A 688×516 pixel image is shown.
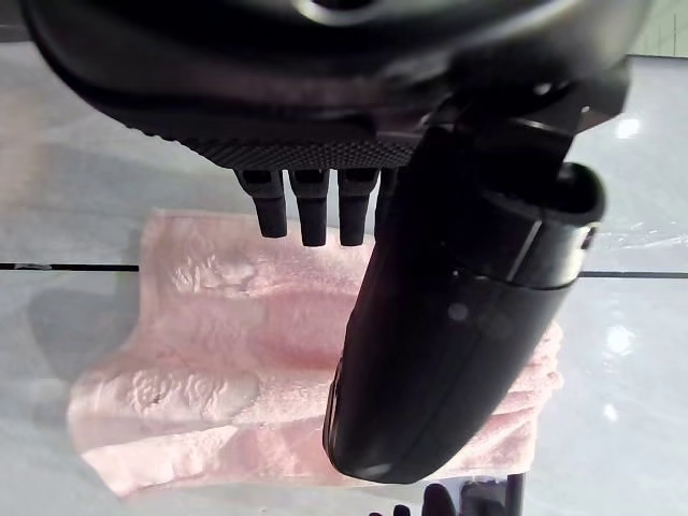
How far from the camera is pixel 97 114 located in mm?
315

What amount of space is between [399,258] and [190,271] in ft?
0.843

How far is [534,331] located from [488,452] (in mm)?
266

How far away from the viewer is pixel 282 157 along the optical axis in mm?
74

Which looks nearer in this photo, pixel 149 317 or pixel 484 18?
pixel 484 18

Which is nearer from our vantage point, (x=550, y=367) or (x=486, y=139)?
(x=486, y=139)

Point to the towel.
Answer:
[214,355]

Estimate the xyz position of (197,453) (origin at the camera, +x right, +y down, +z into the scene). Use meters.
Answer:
(-0.126, 0.141, 0.255)

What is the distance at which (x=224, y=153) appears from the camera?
72 mm

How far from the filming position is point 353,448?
73mm

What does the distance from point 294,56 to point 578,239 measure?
0.150 ft

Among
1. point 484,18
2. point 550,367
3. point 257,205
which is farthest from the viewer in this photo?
point 550,367

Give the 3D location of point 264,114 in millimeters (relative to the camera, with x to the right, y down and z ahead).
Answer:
(-15, -24, 51)

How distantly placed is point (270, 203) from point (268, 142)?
0.102 meters

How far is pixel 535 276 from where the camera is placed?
0.047m

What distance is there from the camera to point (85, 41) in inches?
1.64

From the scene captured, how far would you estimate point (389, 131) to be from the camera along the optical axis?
55 millimetres

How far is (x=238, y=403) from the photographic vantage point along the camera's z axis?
210 millimetres
